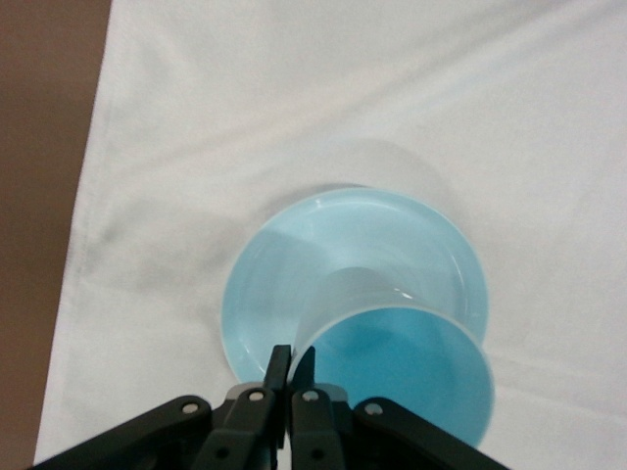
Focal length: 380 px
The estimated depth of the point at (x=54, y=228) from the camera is 253 mm.
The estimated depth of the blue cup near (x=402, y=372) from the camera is 212 mm.
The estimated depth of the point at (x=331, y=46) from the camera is 235 mm.
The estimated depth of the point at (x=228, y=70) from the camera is 235 mm.
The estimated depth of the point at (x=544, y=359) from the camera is 299 mm.
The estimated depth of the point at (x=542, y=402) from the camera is 309 mm.
